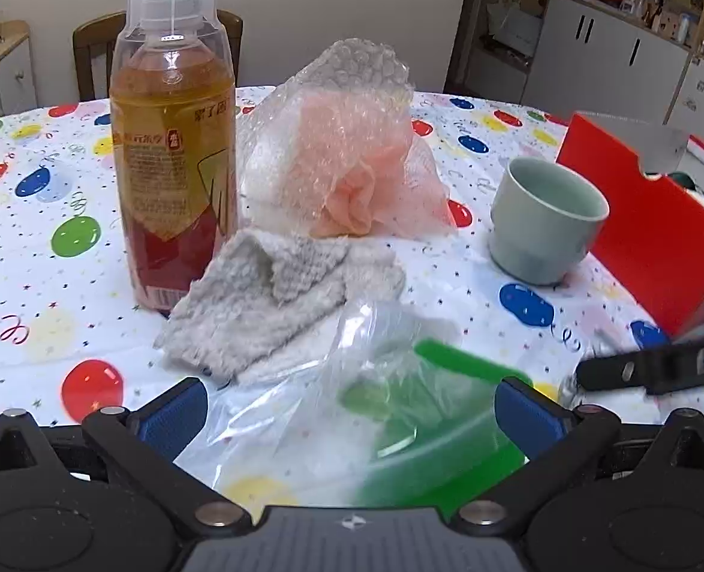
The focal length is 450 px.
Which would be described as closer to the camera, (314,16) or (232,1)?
(232,1)

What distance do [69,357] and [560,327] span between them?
31.6 centimetres

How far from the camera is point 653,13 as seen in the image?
1.65 m

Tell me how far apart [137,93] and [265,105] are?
0.10 m

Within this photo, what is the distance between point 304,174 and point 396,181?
0.08 meters

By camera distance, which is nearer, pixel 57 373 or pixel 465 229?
pixel 57 373

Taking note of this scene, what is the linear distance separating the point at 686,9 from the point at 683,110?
617mm

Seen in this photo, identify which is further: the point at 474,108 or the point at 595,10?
the point at 595,10

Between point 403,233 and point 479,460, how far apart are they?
202 mm

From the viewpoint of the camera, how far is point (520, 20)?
2.36m

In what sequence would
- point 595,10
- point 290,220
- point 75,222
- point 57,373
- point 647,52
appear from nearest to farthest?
point 57,373 < point 290,220 < point 75,222 < point 647,52 < point 595,10

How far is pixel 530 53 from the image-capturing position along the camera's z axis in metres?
2.35

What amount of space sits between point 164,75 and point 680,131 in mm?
584

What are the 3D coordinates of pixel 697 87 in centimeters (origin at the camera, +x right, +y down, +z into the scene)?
(150.9, -85.2, 138.2)

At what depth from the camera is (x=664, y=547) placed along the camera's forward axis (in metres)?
0.04

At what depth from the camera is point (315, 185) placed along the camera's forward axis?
0.27 metres

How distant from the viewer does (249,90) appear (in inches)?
21.09

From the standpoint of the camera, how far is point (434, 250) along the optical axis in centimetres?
33.3

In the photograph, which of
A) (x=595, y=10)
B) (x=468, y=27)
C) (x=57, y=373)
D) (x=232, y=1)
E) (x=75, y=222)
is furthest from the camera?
(x=468, y=27)

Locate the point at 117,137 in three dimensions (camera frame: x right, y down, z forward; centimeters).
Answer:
(-11.0, -6.9, 18.2)

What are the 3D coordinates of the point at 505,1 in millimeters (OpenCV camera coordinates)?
(1033, -1904, 2451)

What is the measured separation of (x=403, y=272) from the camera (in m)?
0.30

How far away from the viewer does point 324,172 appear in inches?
10.46
